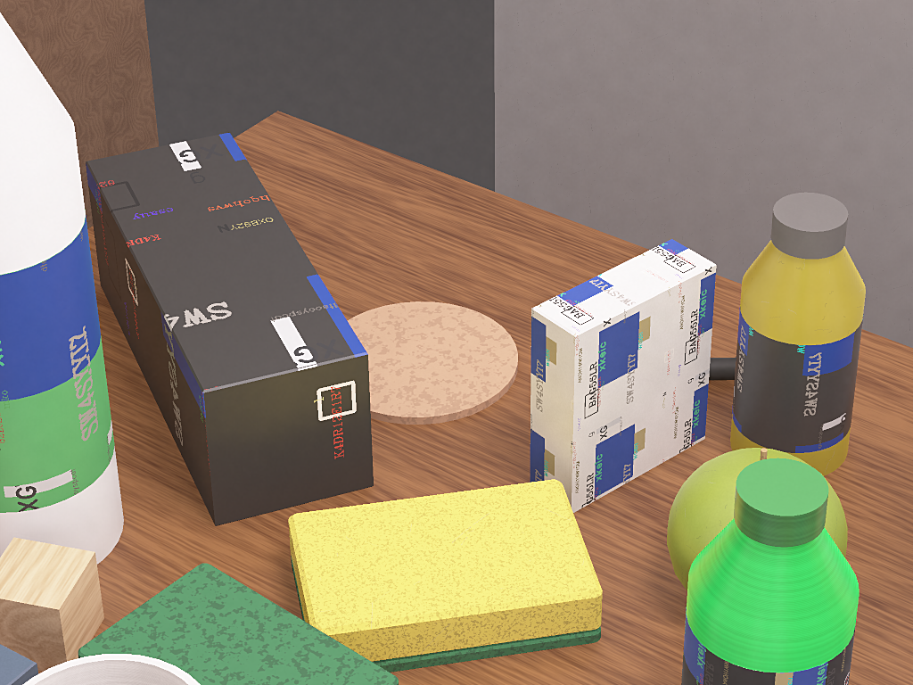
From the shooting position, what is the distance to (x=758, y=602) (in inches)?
28.95

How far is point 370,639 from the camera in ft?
2.789

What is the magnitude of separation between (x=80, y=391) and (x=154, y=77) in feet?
5.554

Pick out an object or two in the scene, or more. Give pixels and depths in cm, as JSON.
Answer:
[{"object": "box", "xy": [231, 328], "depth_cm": 93.0}, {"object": "block", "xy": [48, 601], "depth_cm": 84.7}]

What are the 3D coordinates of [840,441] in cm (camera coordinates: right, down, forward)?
(16.2, 4.2, 95.3)

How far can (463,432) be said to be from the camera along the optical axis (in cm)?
98.6

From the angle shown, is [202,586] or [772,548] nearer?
[772,548]

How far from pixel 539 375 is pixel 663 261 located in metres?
0.070

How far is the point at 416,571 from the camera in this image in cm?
87.1

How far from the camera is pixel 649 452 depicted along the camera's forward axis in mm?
955

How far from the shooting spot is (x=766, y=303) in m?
0.914

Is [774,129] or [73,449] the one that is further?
[774,129]

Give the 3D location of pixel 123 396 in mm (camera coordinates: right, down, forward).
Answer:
(-149, 24, 1010)

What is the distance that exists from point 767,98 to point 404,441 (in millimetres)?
413

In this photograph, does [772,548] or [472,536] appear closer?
[772,548]

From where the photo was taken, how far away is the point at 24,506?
0.881 metres

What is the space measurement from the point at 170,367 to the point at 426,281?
175mm

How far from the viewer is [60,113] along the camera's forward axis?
0.824 metres
